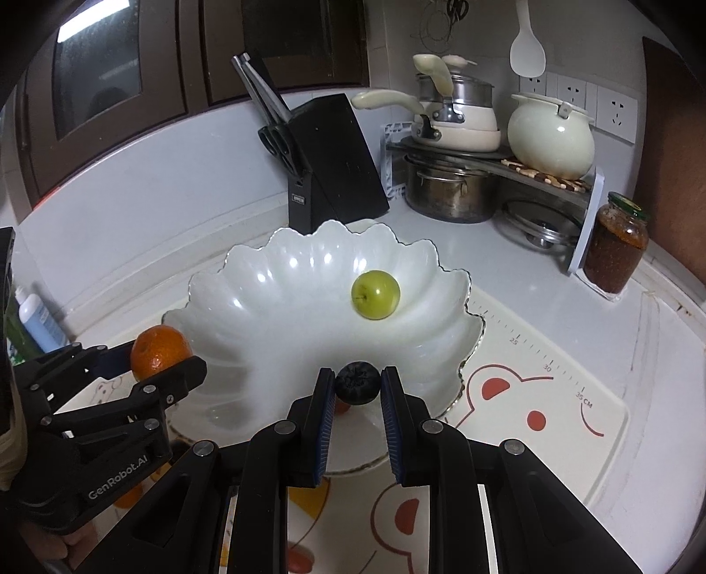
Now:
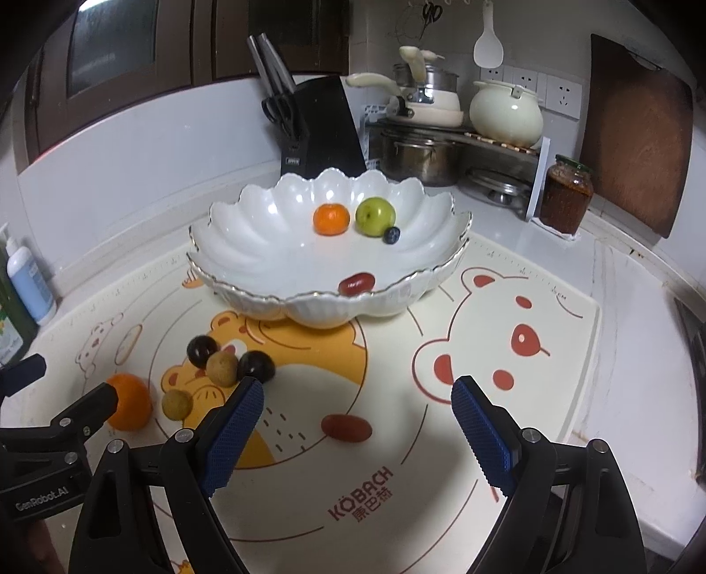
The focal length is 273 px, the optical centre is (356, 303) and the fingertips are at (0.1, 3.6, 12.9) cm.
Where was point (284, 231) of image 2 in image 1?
[275, 305]
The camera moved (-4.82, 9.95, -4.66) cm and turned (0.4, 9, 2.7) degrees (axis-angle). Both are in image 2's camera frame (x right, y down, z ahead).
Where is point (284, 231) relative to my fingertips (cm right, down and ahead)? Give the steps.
Same point in image 1: (275, 305)
Lens distortion: small
Without the rotation = (275, 305) rotated by (-0.4, -9, -2.7) degrees = (226, 312)
Disparity in y = 312 - 231 = 81 px
Pixels from centre = 312 - 303 = 9 px
Depth = (focal length × move down - pixels from centre × move ahead) / disparity = (273 × 9.95 - 9 × (-4.66)) / 81 = (2716.35 - (-41.94)) / 81 = 2758.29 / 81 = 34.1 cm
Right of the camera ≈ -9.5 cm
Down from the camera ≈ -9.5 cm
From the fingertips = (right, down, depth) - fingertips = (-9.5, -9.5, 34.1) - (0.1, 3.6, 12.9) = (-9.6, -13.1, 21.2) cm
Would the fingertips close on that exact spot? no
